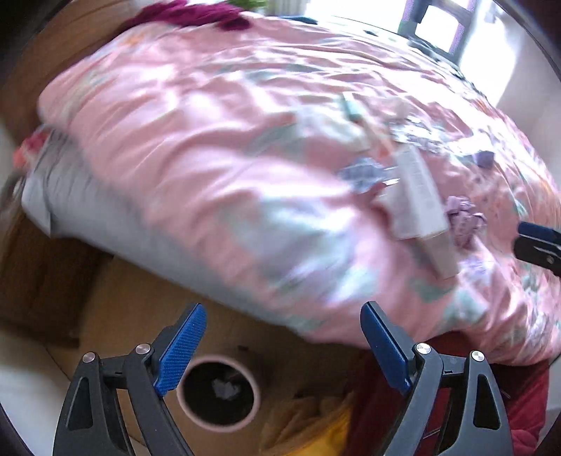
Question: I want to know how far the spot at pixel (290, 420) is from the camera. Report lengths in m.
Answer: Depth: 0.218 m.

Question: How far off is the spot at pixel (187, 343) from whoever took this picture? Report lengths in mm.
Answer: The camera is 84 mm from the spot at pixel (187, 343).

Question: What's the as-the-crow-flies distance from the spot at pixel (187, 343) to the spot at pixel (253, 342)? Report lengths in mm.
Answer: I get 582 mm.

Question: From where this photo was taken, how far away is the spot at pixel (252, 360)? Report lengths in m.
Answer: The camera is 0.577 m from the spot at pixel (252, 360).

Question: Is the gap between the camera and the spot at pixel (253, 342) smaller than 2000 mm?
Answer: Yes

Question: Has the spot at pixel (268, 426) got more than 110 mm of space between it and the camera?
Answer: Yes

